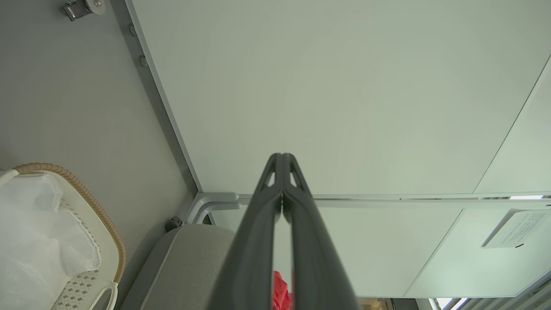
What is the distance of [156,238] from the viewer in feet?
2.419

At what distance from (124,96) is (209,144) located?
30.1cm

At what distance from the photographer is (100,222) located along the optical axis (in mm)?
382

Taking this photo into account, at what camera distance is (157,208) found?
0.747 metres

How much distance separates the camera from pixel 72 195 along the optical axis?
0.341 metres

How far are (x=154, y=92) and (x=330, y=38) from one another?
611mm

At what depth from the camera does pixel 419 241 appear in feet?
3.289

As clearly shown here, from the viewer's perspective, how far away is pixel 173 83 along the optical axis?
653 millimetres

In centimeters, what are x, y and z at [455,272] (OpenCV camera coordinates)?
(103.7, 72.6, 114.6)

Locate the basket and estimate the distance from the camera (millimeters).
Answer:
(92, 206), 362 millimeters

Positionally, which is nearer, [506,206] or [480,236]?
[506,206]

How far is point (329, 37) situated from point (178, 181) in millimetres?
783

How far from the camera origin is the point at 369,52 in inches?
21.70

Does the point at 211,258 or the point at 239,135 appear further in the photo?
the point at 239,135

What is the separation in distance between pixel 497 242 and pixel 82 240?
5.212ft

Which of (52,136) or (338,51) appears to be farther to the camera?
(338,51)

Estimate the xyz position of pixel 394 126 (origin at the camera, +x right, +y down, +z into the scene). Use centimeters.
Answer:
(38.3, -6.5, 66.8)

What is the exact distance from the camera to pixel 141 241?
0.668 metres
